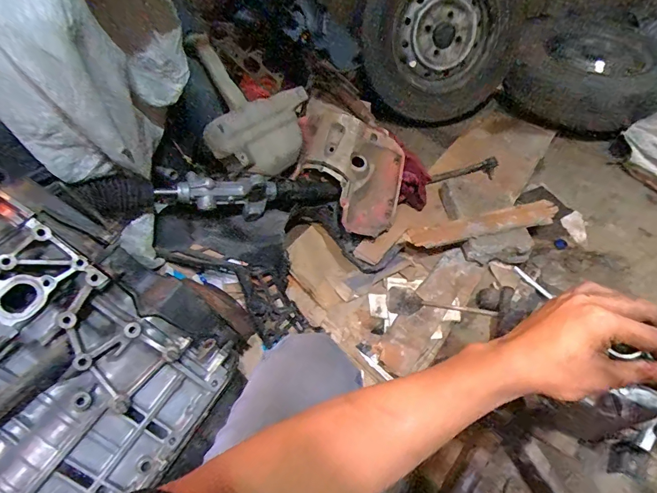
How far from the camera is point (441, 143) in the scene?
1.36 meters

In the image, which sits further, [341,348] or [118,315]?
[341,348]

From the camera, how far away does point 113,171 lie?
0.75m

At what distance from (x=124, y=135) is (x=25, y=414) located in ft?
1.56

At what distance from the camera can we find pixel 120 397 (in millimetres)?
555

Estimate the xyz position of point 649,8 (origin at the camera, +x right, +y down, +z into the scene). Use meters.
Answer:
(1.095, -0.812, 1.346)

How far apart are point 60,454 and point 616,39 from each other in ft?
6.12

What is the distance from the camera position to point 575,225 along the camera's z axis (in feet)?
3.74

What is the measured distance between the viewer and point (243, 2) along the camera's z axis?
2.881ft

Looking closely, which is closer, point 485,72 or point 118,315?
point 118,315

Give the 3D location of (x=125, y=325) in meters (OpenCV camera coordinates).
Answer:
(-0.301, 0.116, 0.584)

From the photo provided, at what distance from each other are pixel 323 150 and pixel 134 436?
0.73 meters

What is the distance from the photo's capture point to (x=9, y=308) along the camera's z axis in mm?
508

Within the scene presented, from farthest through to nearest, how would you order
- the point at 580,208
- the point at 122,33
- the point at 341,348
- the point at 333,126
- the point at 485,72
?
the point at 485,72 > the point at 580,208 > the point at 333,126 > the point at 341,348 > the point at 122,33

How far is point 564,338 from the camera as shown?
12.51 inches

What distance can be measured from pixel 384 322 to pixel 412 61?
2.817 ft

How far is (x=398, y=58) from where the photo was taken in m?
1.25

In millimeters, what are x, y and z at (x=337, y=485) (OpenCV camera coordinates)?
(7, 172, 283)

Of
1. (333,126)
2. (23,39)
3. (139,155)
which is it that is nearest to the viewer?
(23,39)

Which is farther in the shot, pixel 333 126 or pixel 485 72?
pixel 485 72

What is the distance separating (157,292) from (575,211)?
1.16 metres

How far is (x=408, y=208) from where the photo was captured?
1.11 metres

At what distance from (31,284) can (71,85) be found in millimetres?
276
